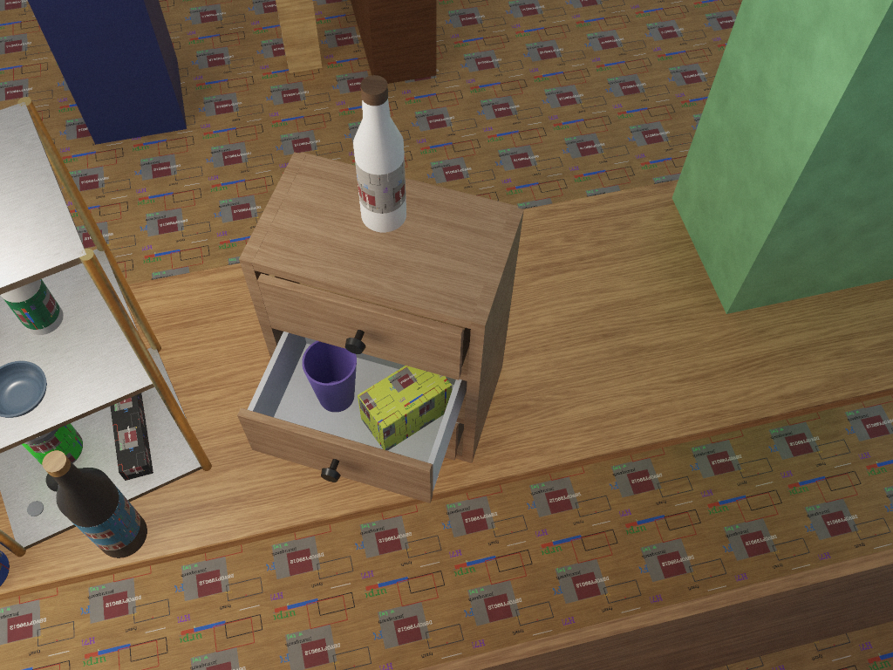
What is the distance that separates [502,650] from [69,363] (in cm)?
71.1

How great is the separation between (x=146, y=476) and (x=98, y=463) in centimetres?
8.5

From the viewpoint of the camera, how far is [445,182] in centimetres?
257.7

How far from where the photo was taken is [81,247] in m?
0.982

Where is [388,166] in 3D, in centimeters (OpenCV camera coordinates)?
(-6.9, -20.0, 108.2)

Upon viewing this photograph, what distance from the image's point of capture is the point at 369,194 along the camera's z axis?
3.699ft

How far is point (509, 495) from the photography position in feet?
6.929

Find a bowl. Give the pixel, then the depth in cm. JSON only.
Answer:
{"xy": [21, 388], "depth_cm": 122.0}

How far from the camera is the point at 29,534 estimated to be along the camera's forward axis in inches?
56.11

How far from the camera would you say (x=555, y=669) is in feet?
4.586

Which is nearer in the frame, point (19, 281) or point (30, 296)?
point (19, 281)

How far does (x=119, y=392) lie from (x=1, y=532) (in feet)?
1.072

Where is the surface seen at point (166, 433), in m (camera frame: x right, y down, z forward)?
(-0.466, 0.163, 1.514)

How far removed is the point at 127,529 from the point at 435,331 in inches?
23.24

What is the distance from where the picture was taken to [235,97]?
2.733 metres

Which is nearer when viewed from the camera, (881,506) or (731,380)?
(731,380)

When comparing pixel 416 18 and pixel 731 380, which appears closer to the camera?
pixel 731 380

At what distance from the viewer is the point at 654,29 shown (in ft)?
9.525
